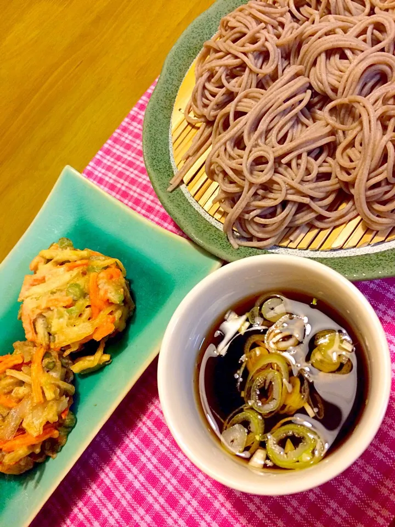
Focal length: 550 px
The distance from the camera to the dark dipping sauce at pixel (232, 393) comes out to 21 cm.
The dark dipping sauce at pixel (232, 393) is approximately 7 cm in width.
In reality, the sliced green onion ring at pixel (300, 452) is 2 cm wide.
